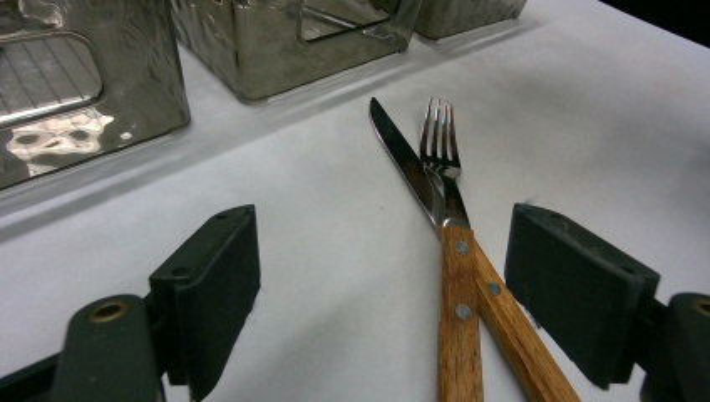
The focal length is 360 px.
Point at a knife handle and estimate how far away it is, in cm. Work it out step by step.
Pixel: (459, 381)
Edge pixels: (441, 314), (478, 314)
Apparent size = 478 - 441 = 37 px
Real size: about 1.4 cm
Depth = focal length * real size / apparent size = 360 * 1.4 / 37 = 13.6 cm
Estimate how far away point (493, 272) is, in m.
0.159
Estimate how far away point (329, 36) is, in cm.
21.8
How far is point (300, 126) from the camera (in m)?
0.213
